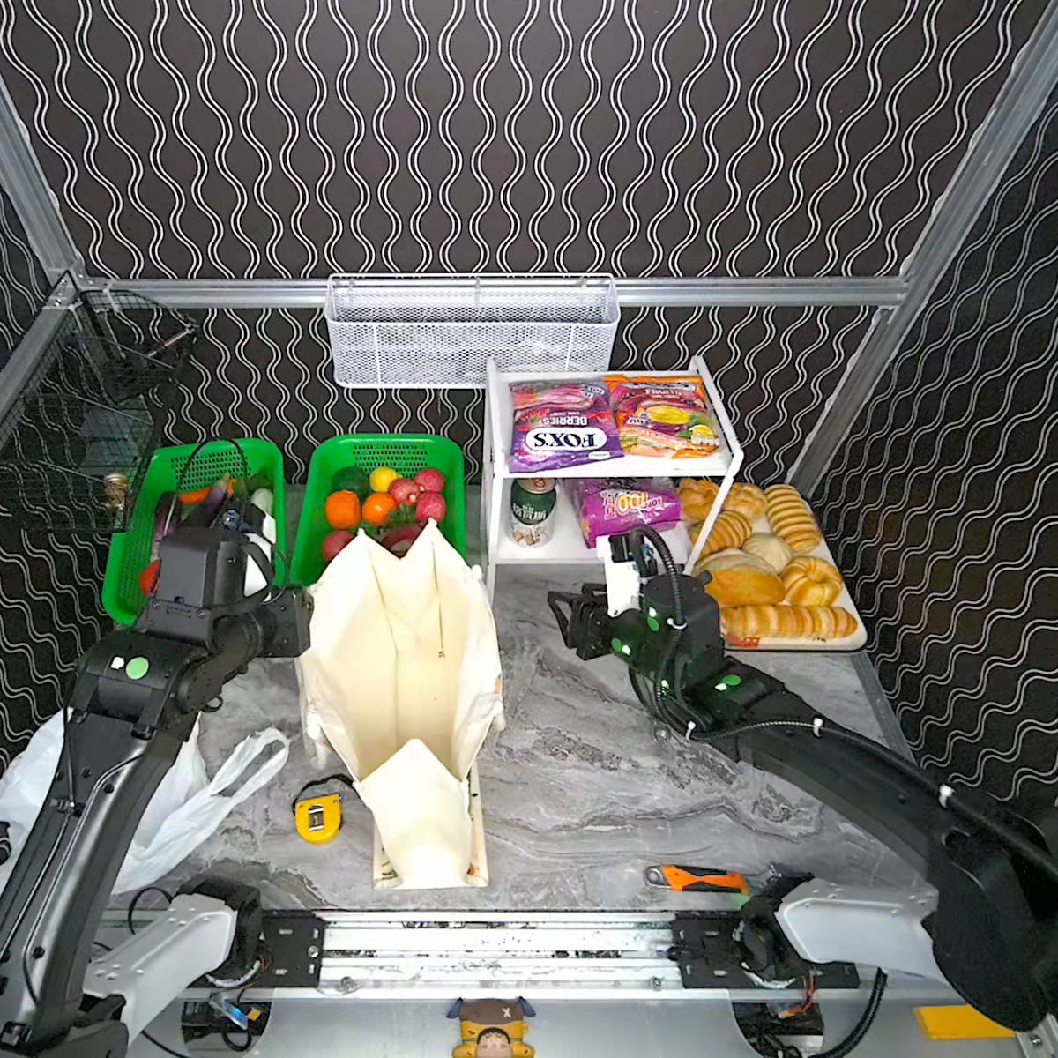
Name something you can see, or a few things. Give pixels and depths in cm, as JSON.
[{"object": "green drink can", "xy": [532, 502], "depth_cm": 86.3}, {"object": "cream canvas tote bag", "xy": [398, 663], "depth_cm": 98.9}, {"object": "purple Fox's candy bag", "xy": [550, 423], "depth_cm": 79.4}, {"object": "white two-tier shelf", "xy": [571, 462], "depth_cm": 78.2}, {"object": "white bread tray", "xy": [771, 577], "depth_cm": 104.3}, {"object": "black wire basket", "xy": [71, 440], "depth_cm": 95.3}]
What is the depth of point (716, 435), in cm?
79.3
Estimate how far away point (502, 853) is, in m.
0.83
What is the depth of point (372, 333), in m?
0.87
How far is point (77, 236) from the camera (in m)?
0.91
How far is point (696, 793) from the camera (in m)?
0.88
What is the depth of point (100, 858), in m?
0.42
